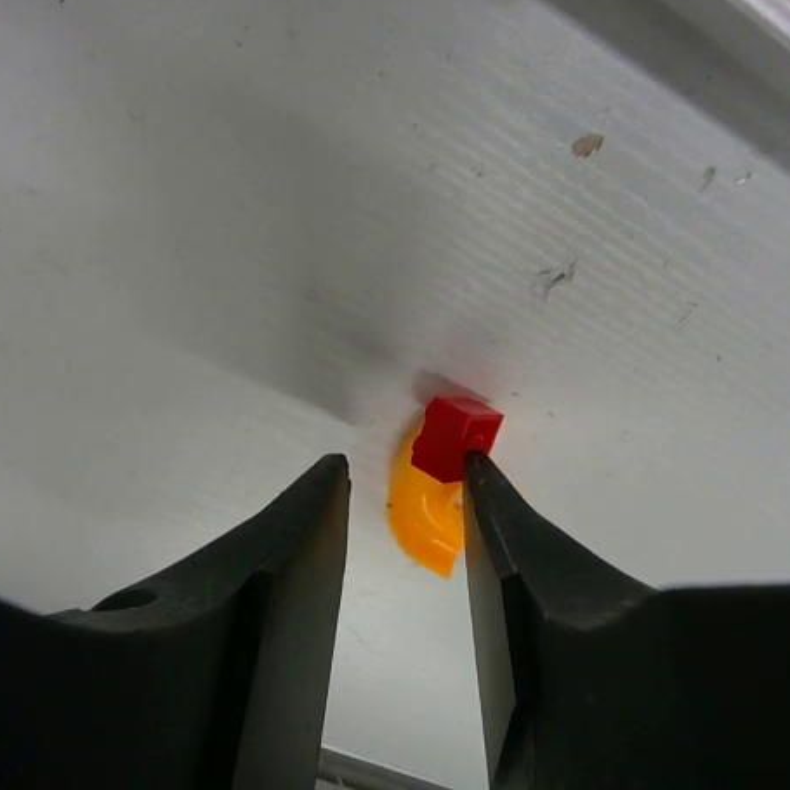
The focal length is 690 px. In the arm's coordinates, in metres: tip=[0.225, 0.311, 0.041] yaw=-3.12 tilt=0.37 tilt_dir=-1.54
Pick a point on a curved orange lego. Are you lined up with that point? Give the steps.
Curved orange lego: pixel (422, 504)
Spot straight below the gripper: (406, 439)
Offset right in the image: about 0.003 m
Offset up in the image: about -0.016 m
Image right, in the arm's axes = (cos(yaw), sin(yaw)) = (cos(-3.12), sin(-3.12)) = (-1.000, -0.022)
Image up, in the arm's axes = (-sin(yaw), cos(yaw)) = (0.022, -1.000)
Move = offset right * image right + offset up * image up = 0.003 * (-1.000, -0.022) + (-0.016) * (0.022, -1.000) = (-0.003, 0.016) m
Target = tip + move = (0.225, 0.311) + (-0.003, 0.016) = (0.222, 0.327) m
Distance to move = sqrt((-0.003)^2 + 0.016^2) = 0.016 m
Lined up (within 0.02 m)? 0.016 < 0.02, so yes
